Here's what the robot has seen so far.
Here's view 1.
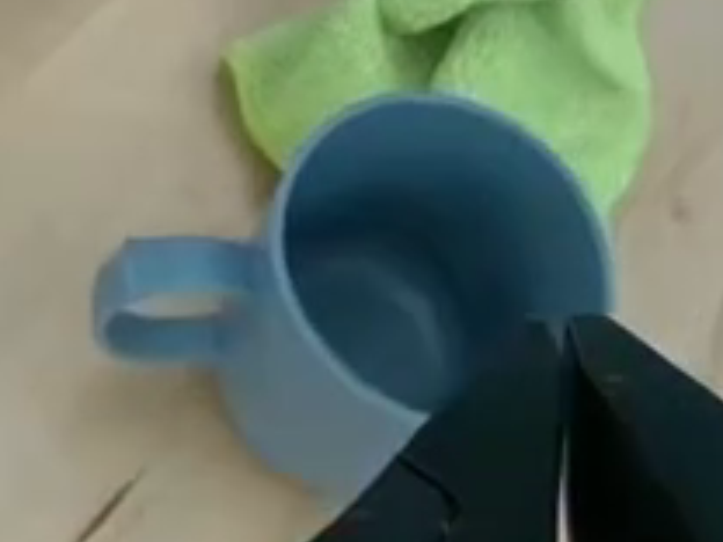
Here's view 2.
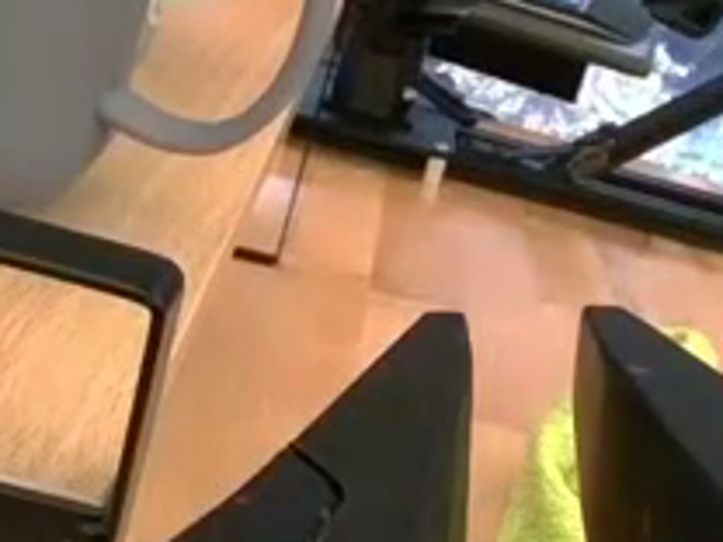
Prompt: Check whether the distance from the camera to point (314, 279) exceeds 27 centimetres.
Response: Yes.

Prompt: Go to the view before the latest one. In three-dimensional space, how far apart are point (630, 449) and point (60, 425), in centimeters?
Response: 25.4

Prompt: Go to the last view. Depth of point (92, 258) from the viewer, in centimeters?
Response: 13.8

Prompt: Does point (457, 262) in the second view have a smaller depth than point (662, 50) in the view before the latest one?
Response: No.

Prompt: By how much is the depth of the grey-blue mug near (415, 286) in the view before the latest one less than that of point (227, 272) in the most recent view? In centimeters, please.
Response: 21.0

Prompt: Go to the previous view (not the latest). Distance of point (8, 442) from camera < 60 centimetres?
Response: Yes.

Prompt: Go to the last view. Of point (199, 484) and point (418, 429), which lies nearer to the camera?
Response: point (418, 429)

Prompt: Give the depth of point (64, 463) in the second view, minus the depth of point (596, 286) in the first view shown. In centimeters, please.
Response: -13.0

